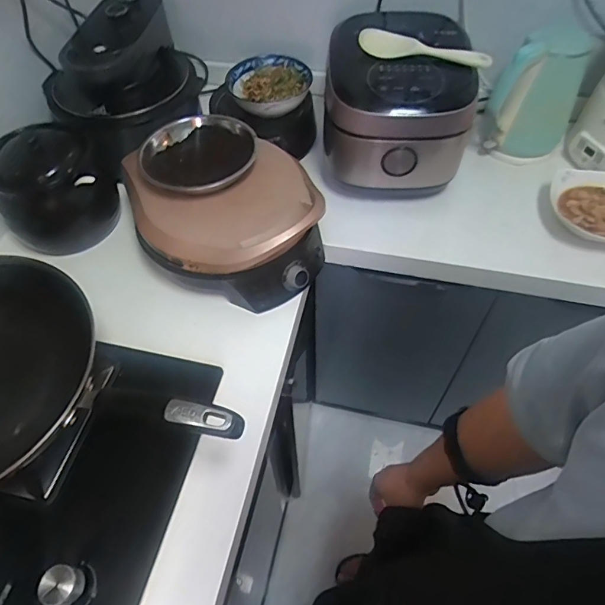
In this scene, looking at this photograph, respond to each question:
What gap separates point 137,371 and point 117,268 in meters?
0.228

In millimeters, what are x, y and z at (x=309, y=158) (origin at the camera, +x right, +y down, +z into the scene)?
(15, -316, 1022)

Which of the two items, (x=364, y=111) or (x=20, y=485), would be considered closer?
(x=20, y=485)

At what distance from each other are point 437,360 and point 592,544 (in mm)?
972

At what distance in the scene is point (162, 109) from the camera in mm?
877

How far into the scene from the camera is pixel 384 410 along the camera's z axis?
4.738ft

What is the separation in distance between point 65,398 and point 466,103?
0.721 metres

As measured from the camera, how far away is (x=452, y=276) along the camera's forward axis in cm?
84.3

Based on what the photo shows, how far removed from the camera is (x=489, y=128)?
2.972 ft

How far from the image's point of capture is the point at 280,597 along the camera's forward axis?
1197 millimetres

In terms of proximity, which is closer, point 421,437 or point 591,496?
point 591,496

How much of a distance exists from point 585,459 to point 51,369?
1.979ft

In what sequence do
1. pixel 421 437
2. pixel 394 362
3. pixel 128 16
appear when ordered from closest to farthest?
pixel 128 16
pixel 394 362
pixel 421 437

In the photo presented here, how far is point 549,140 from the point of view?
1.151 meters

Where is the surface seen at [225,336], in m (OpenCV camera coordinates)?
(-0.120, 0.054, 0.729)

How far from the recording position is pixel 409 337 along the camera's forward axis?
112.6cm

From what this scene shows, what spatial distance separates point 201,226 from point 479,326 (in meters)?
0.628

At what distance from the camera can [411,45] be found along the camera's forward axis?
768 mm

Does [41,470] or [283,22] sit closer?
[41,470]

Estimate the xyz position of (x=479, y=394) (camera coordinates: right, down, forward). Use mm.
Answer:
(477, 248, 1266)

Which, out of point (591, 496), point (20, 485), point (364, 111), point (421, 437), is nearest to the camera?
point (591, 496)

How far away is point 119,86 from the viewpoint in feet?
2.760

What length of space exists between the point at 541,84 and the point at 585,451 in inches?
33.58
